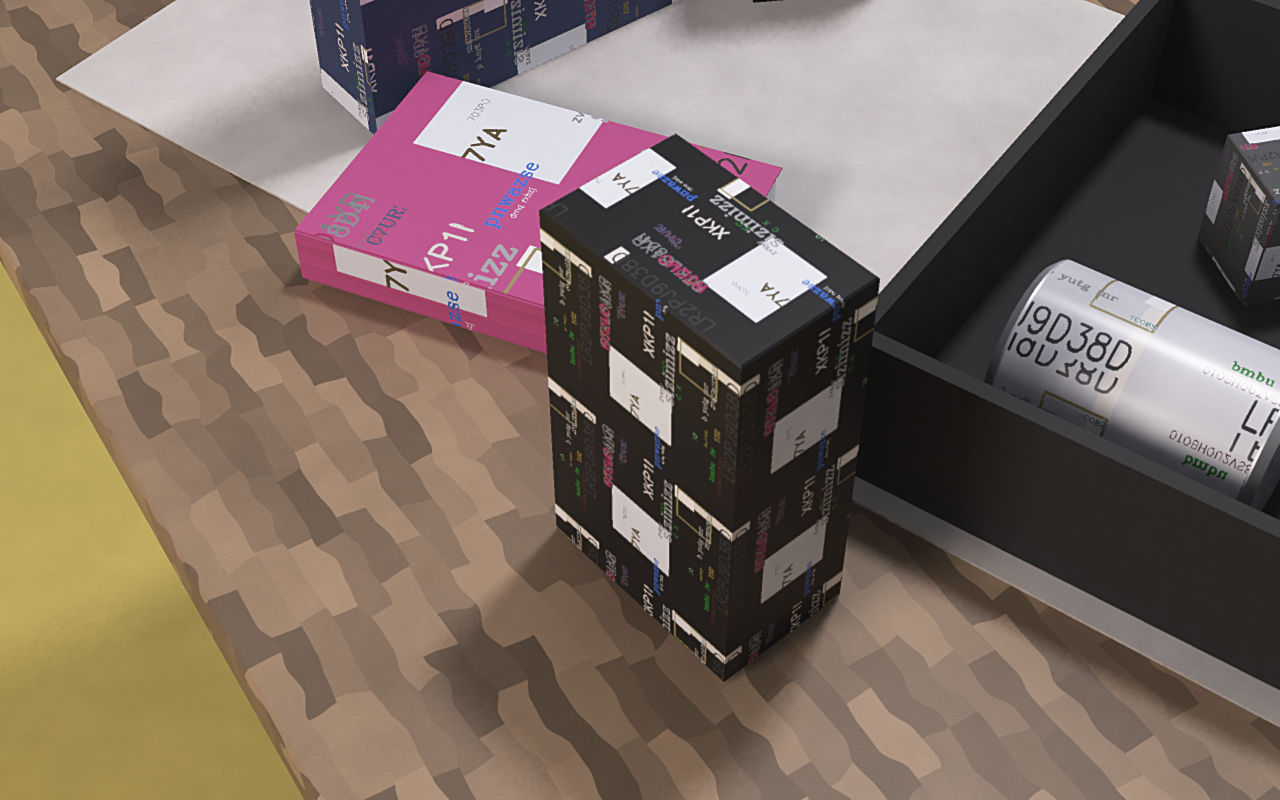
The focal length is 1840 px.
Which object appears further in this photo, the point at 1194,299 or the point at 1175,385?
the point at 1194,299

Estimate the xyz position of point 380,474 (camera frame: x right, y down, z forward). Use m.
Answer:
(-0.106, 0.030, 0.749)

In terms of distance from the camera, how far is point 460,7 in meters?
0.875

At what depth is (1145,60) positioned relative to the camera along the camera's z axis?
86.9cm

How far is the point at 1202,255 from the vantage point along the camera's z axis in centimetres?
83.2

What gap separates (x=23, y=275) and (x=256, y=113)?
14.5cm

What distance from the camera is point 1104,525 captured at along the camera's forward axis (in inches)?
26.65

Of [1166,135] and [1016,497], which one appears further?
[1166,135]

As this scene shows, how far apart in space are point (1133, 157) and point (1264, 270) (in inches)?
4.30

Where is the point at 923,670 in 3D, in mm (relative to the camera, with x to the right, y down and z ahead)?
(105, 100, 683)

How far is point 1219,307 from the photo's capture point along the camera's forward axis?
809 mm

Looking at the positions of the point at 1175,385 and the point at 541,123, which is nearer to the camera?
the point at 1175,385

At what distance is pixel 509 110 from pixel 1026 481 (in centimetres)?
31.8

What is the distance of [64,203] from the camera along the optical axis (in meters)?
0.864

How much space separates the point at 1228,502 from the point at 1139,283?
0.201m

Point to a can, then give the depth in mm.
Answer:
(1146, 378), 686 mm

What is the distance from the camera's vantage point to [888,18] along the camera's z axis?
37.81 inches

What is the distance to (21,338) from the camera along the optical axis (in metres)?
1.767
